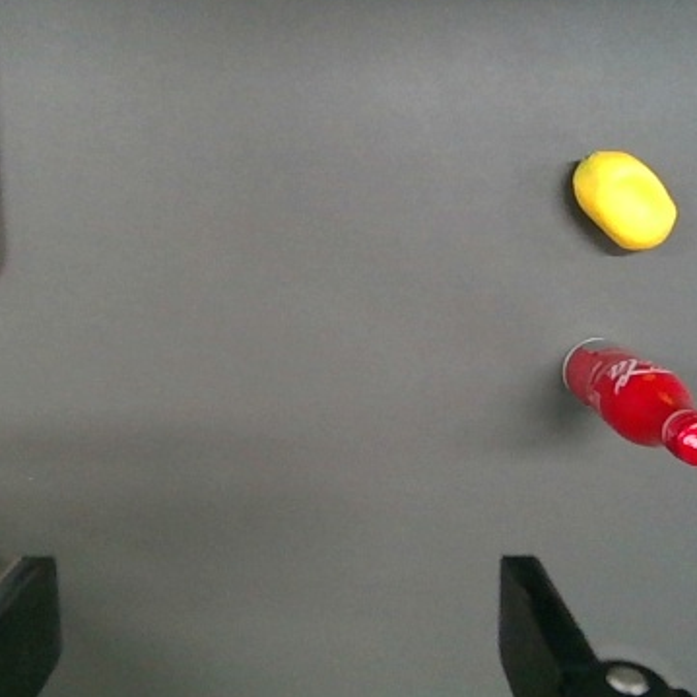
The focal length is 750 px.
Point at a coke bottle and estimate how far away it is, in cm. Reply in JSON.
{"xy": [643, 400], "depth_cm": 45.9}
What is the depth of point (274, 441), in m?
0.604
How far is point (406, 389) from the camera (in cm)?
59.6
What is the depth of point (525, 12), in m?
0.555
